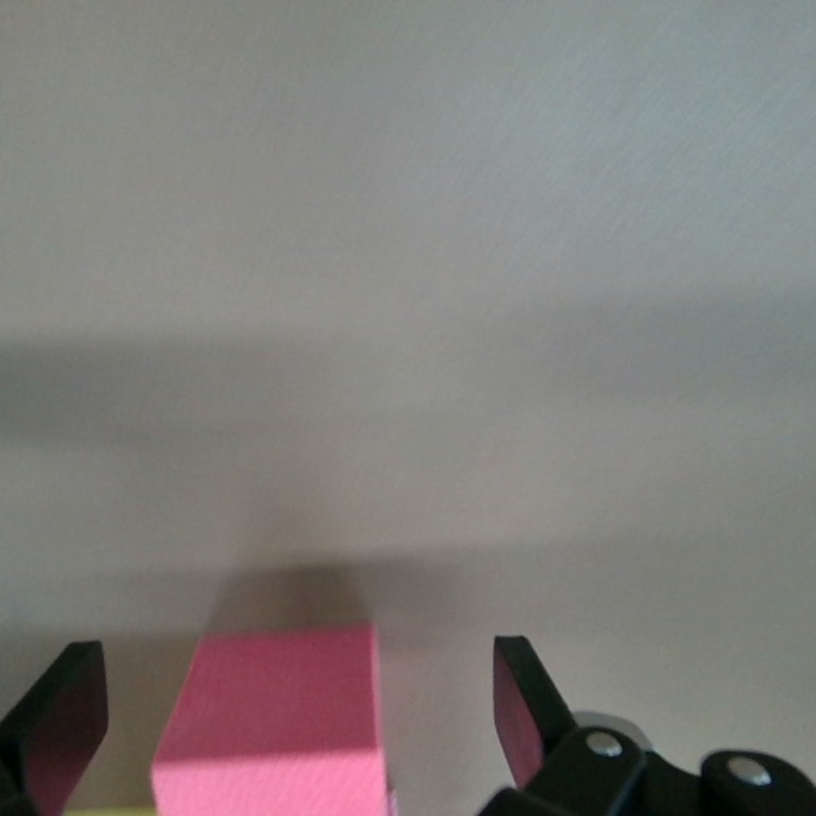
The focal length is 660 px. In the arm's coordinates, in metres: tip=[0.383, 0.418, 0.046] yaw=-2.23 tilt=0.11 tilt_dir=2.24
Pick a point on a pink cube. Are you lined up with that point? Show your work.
Pink cube: at (276, 719)
Going straight down, the gripper lands at: (313, 560)
Error right in the image ≈ -0.007 m
Error up in the image ≈ -0.019 m
Image right, in the arm's axes = (cos(yaw), sin(yaw)) = (cos(-2.23), sin(-2.23)) = (-0.612, -0.790)
Image up, in the arm's axes = (-sin(yaw), cos(yaw)) = (0.790, -0.612)
Move = error right × image right + error up × image up = -0.007 × (-0.612, -0.790) + (-0.019) × (0.790, -0.612) = (-0.011, 0.017) m
Goal = tip + move = (0.383, 0.418) + (-0.011, 0.017) = (0.372, 0.435) m
Distance to move = √((-0.011)² + 0.017²) = 0.02025 m
Lined up (within 0.02 m)? 0.02025 ≥ 0.02, so no
